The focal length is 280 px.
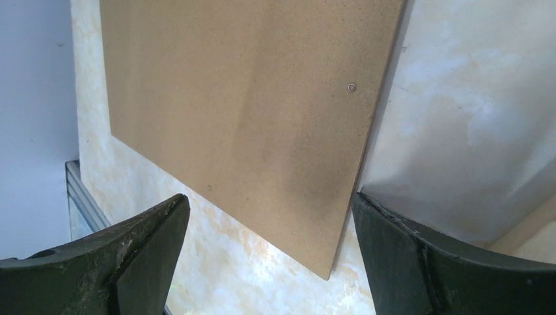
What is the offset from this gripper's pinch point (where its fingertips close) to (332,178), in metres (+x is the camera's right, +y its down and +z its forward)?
(0.035, -0.010, 0.010)

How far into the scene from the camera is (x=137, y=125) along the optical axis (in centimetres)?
29.2

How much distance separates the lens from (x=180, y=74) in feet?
0.744

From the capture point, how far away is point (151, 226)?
103 mm

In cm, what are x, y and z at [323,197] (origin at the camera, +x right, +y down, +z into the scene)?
(2.6, 2.2, 16.6)

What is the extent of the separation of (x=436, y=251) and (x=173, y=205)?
0.101 metres

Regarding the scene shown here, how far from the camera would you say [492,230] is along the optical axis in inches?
4.54

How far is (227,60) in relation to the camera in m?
0.191

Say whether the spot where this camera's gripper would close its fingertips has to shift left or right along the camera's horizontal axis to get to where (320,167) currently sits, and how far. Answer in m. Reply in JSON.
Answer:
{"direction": "right", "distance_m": 0.028}

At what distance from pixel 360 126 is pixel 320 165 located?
34mm

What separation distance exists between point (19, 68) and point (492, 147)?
1.772 feet

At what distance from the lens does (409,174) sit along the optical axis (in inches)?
5.19

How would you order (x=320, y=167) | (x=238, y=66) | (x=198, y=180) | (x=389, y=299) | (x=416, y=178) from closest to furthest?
(x=389, y=299), (x=416, y=178), (x=320, y=167), (x=238, y=66), (x=198, y=180)

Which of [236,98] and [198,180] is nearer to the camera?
[236,98]

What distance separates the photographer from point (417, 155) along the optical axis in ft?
0.419

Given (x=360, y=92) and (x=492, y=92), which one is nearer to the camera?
(x=492, y=92)

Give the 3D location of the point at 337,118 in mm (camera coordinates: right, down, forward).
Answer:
(31, -22, 150)

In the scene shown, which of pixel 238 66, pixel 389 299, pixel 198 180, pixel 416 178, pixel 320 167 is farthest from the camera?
pixel 198 180

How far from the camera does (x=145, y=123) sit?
279 mm

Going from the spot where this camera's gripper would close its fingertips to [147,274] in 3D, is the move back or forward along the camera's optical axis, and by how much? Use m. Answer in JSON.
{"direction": "back", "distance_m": 0.049}

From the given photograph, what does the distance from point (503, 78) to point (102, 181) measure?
1.522 feet

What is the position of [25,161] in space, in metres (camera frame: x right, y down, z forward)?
(-0.417, 0.003, 0.463)

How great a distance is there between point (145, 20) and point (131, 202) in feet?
0.727

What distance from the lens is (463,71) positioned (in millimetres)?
110

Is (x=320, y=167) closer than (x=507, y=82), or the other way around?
(x=507, y=82)

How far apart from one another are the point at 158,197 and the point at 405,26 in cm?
27.6

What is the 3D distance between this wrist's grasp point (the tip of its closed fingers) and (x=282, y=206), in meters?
0.042
